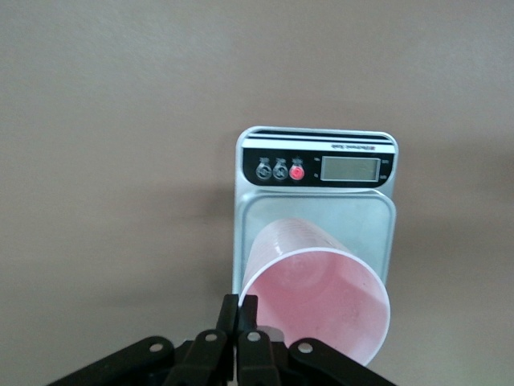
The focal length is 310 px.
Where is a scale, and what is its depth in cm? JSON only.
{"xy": [325, 177], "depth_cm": 26.9}
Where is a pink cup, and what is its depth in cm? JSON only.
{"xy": [318, 293], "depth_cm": 21.8}
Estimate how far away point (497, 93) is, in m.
0.297
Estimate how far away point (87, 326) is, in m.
0.297
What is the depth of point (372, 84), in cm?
27.7
